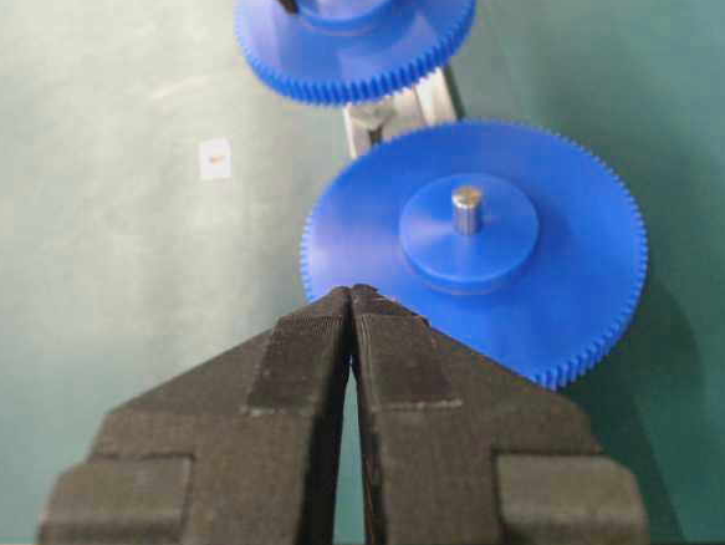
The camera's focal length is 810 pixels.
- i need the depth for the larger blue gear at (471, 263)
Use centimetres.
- 33.1 centimetres.
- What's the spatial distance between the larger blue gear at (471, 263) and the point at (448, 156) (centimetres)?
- 6.9 centimetres.
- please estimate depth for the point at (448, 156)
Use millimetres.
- 378 millimetres.
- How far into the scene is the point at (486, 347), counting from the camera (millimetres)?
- 320 millimetres.
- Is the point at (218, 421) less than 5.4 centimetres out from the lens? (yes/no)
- No.
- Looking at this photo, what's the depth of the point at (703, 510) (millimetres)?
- 320 millimetres.
